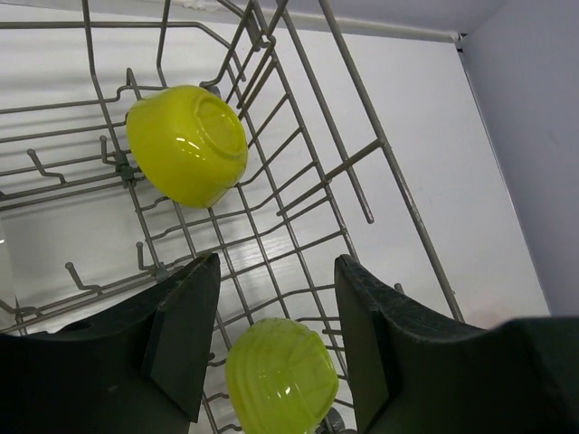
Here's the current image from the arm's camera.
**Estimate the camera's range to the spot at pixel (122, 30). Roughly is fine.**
roughly 386 millimeters

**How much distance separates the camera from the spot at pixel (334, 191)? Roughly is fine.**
roughly 468 millimeters

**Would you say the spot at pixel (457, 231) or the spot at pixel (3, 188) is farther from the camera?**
the spot at pixel (457, 231)

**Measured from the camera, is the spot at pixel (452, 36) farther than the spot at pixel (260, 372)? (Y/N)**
Y

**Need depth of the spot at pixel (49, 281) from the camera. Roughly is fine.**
roughly 305 millimeters

